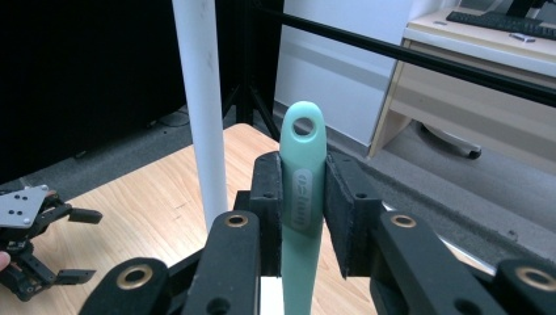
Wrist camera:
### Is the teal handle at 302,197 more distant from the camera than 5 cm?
Yes

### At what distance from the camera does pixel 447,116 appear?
Approximately 130.4 cm

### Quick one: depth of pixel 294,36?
Approximately 165.9 cm

